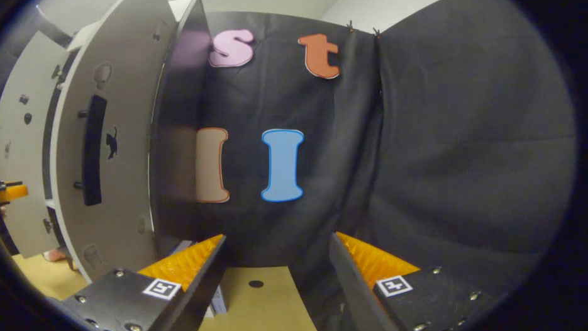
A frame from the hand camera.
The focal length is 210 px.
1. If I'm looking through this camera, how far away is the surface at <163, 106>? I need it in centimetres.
37.1 cm.
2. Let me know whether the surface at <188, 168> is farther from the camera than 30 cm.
Yes.
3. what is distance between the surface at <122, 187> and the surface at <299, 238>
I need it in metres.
0.729 m.
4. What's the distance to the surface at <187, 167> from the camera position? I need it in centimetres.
59.5 cm.
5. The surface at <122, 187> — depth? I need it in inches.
10.1 in.
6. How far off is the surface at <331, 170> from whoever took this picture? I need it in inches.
32.7 in.
